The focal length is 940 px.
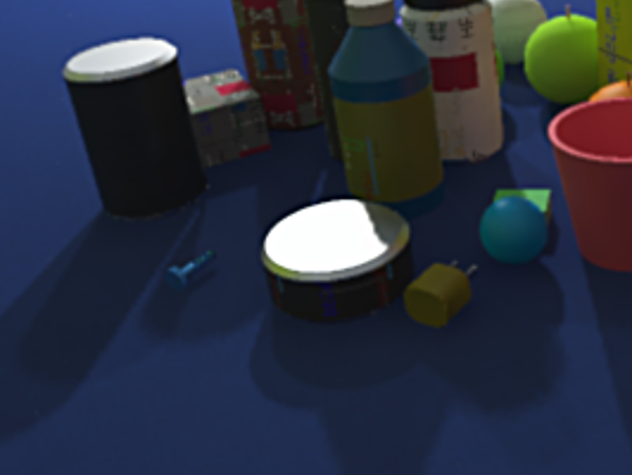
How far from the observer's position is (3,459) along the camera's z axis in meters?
0.48

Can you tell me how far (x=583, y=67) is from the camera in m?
0.69

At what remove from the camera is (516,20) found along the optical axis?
79.6cm

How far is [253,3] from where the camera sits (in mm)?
725

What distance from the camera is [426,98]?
0.59 metres

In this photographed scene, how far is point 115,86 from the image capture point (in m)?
0.63

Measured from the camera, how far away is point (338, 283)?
51.0 cm

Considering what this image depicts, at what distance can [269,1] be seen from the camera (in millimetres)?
721
